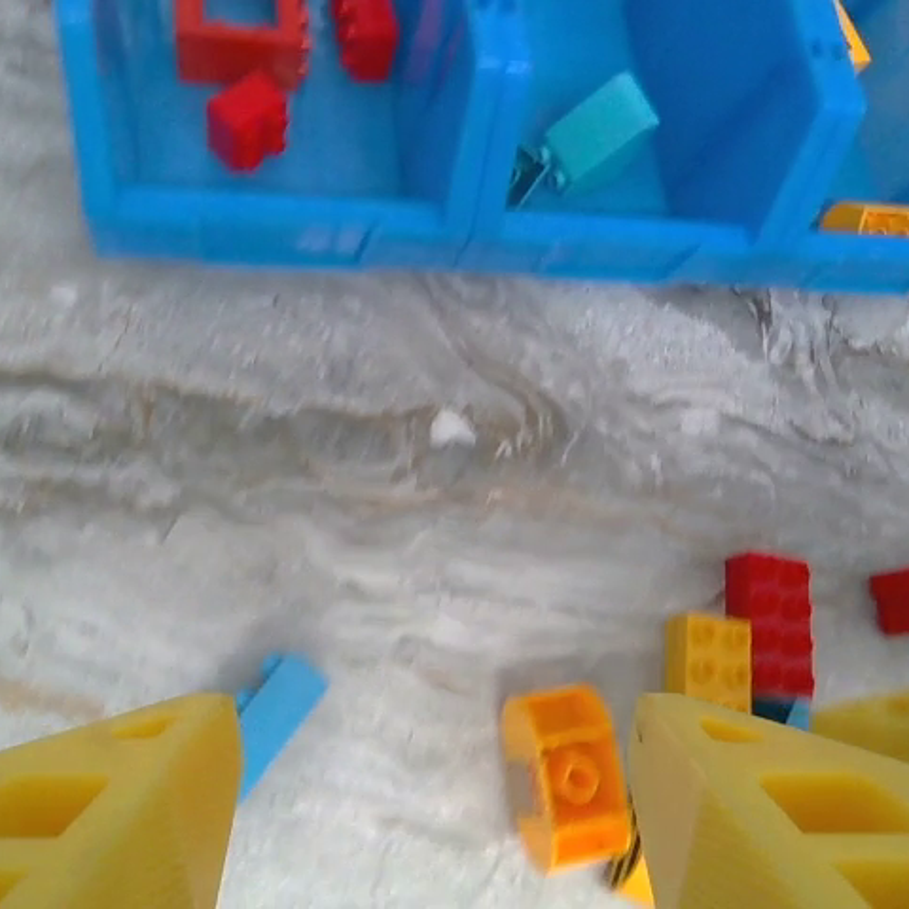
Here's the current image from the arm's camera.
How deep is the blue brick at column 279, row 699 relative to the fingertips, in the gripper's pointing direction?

Around 130 millimeters forward.

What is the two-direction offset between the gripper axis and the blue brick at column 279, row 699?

Move 54 millimeters left and 119 millimeters down.

